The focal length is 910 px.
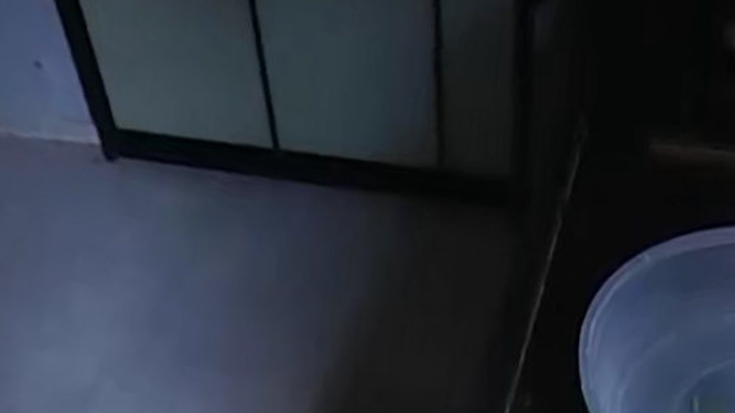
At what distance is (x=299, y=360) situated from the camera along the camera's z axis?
1.700 meters

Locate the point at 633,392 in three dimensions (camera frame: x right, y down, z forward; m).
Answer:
(0.155, 0.108, 0.529)

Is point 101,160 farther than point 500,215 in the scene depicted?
Yes

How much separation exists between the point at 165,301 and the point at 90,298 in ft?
0.612

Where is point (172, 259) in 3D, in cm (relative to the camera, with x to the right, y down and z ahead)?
(-41.0, 11.1, 192.6)

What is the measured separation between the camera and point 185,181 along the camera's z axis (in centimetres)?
212.4

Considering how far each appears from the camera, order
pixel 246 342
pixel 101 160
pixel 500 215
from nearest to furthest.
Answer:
1. pixel 500 215
2. pixel 246 342
3. pixel 101 160

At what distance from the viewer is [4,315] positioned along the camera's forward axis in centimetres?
194.4

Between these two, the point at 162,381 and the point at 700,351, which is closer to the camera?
the point at 700,351

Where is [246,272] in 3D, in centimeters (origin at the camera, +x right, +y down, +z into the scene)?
(-24.3, 13.3, 182.6)

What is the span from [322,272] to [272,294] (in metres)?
0.104

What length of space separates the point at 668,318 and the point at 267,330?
1240 mm

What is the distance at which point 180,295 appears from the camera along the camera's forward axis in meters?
1.837

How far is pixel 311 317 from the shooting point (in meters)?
1.735

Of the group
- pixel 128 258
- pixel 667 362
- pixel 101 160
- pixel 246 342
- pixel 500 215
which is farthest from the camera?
pixel 101 160

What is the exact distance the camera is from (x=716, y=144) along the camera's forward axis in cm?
75.4

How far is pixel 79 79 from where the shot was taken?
6.879 ft

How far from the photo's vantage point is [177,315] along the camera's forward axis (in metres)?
1.801

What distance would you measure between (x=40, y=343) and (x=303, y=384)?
0.565 m

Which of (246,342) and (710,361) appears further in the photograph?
(246,342)

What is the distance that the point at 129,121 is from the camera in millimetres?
2145

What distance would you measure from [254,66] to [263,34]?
79 mm

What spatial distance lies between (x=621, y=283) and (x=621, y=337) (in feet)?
0.110
